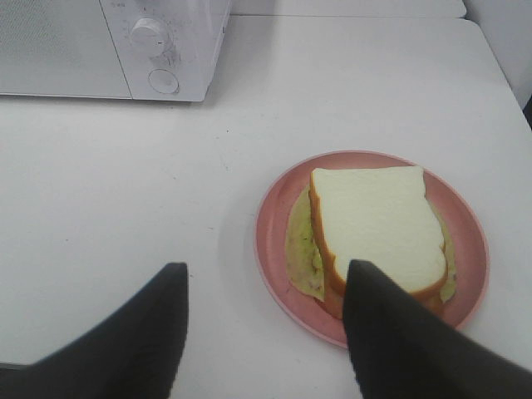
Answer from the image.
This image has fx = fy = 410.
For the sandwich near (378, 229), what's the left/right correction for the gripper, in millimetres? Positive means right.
100
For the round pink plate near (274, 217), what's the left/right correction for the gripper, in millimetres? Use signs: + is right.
15
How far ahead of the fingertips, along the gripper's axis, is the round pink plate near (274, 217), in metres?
0.273
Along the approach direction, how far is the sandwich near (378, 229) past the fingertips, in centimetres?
21.3
